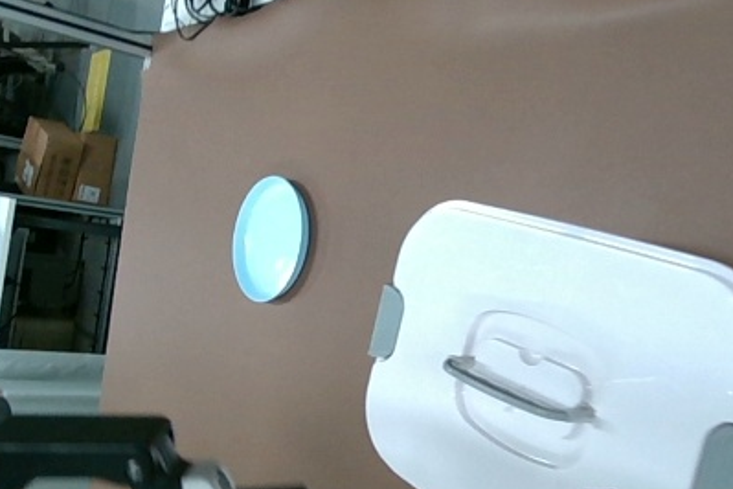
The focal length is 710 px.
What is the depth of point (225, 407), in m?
1.128
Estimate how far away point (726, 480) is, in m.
0.405
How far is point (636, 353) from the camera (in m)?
0.459
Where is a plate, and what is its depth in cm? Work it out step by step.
Location: (270, 239)
Opposite edges: (271, 177), (271, 298)
Size in pixels = 298 - 177 = 121 px
Physical size ~ 18.2 cm
Depth = focal length * physical size / size in pixels = 710 * 18.2 / 121 = 106.8 cm
